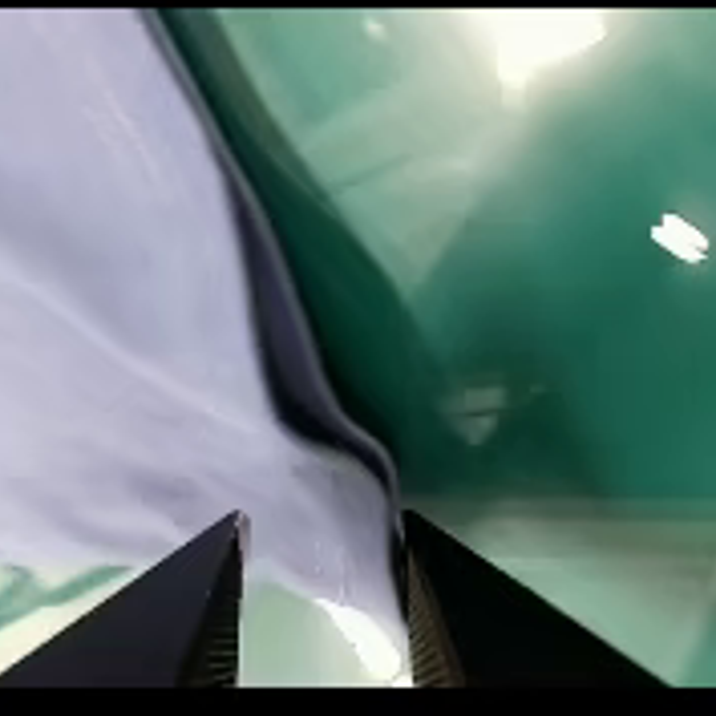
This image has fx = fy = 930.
which is deeper the surface at 677,527 or the surface at 568,74
A. the surface at 677,527
B. the surface at 568,74
=> A
Say how far the surface at 568,74 is from the surface at 50,200.
A. 9.0 cm
B. 14.0 cm
C. 33.7 cm
D. 21.7 cm
=> A
Tell me how far it is between the surface at 475,446 and the surface at 256,38.
A. 7.3 cm
B. 3.7 cm
C. 14.3 cm
=> A
Please give distance of the surface at 677,527 from the surface at 612,483. [cm]
=> 1.2 cm
closer to camera: the surface at 50,200 or the surface at 256,38?
A. the surface at 256,38
B. the surface at 50,200
=> A
What's the distance from my viewpoint to the surface at 503,584?
A. 7.1 cm
B. 13.1 cm
C. 3.9 cm
=> B
